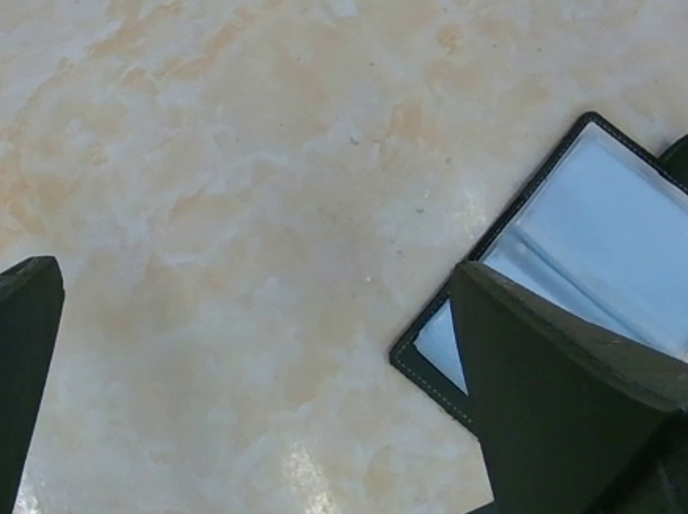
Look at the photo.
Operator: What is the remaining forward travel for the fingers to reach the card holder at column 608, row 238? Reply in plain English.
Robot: Ignoring sideways offset, the card holder at column 608, row 238 is ahead of the fingertips along the tool axis by 10.6 centimetres.
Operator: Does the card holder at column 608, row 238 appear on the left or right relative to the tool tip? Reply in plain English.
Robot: From the hand's current position, the card holder at column 608, row 238 is to the right.
